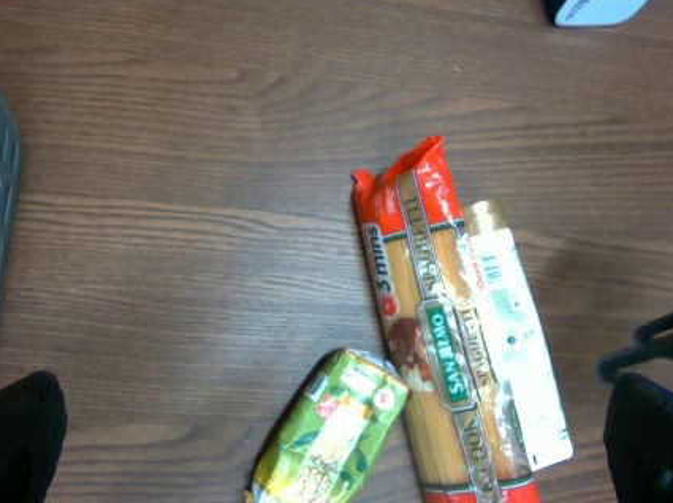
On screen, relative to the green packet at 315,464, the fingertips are higher.
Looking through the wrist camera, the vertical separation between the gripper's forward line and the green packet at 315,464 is 23.1cm down.
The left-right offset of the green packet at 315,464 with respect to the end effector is 0.6cm to the left.
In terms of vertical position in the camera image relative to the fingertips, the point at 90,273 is further up.
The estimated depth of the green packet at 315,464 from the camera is 34.9cm.
